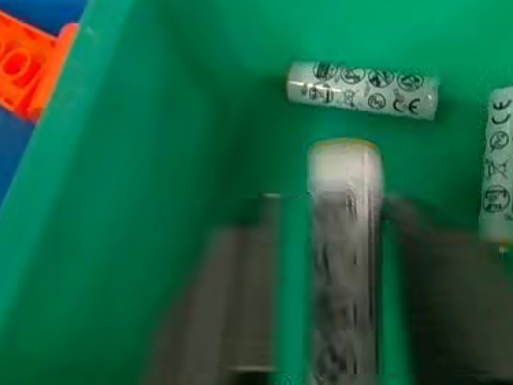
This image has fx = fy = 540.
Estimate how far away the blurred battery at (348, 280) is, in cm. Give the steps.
True size ≈ 1.1 cm
Edges: (313, 280), (376, 281)
Apparent size = sqrt((376 - 313)^2 + (281 - 280)^2) = 63 px
Depth = focal length * true size / apparent size = 540 * 1.1 / 63 = 9.4 cm
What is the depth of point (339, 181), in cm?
10.4
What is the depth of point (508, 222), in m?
0.158
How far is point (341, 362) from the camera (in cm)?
9.5
